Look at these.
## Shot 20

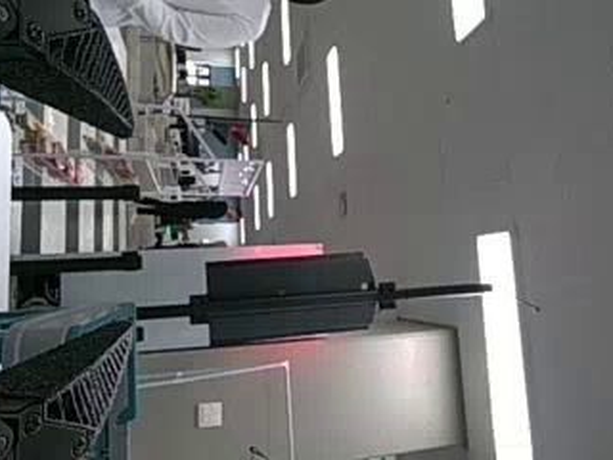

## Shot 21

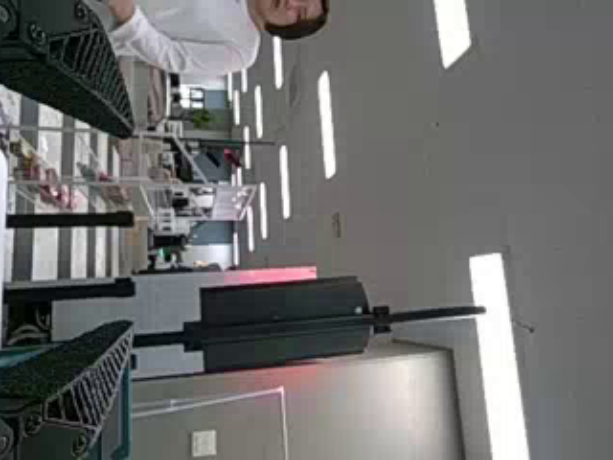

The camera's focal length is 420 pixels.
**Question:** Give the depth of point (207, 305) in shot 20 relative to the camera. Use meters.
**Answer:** Along the camera's viewing axis, point (207, 305) in shot 20 is 1.56 m out.

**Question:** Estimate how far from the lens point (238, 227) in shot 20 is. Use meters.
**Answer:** In camera coordinates, point (238, 227) in shot 20 has a depth of 6.64 m.

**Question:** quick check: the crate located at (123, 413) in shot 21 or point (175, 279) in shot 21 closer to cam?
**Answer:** Looking at the crate located at (123, 413) in shot 21 and point (175, 279) in shot 21, what sits nearer the lens is the crate located at (123, 413) in shot 21.

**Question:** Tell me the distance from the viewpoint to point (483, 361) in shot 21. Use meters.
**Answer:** The camera's distance to point (483, 361) in shot 21 comes out to 2.27 m.

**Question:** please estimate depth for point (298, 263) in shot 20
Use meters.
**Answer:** Point (298, 263) in shot 20 sits 1.77 m from the camera.

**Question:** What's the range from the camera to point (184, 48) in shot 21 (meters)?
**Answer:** Point (184, 48) in shot 21 has a depth from the camera of 1.32 m.

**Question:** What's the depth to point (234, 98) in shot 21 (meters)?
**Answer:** In camera coordinates, point (234, 98) in shot 21 has a depth of 6.98 m.

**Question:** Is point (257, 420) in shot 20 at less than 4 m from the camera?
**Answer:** yes

